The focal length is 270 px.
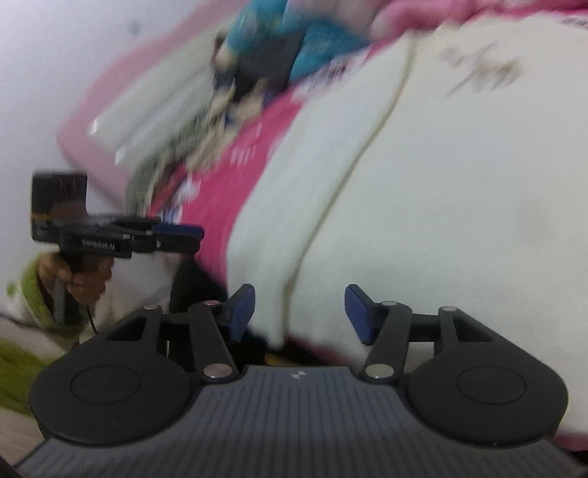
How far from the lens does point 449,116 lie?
0.19 meters

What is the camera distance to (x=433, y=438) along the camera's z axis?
3.5 cm

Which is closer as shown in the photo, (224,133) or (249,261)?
(249,261)

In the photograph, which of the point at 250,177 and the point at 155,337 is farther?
the point at 250,177

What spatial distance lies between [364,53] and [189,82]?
0.85 m

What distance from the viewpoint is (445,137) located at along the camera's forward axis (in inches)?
7.10

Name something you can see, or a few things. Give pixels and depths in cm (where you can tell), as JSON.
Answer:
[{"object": "green-and-white sleeve", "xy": [33, 294]}, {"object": "garment", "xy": [459, 202], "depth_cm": 14.1}]

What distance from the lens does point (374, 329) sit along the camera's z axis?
94 millimetres

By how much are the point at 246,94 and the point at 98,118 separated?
68.3 cm

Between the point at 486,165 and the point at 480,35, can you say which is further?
the point at 480,35

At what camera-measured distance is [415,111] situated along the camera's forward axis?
0.22 metres

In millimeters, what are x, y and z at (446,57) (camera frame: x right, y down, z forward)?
(192, -227, 267)

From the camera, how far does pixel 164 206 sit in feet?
1.74

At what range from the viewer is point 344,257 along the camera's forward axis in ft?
0.56

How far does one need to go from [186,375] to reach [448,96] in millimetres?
283

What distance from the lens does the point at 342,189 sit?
213mm

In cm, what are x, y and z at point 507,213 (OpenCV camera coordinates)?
(11.0, -0.9, 11.4)

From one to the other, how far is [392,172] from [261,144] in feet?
0.91
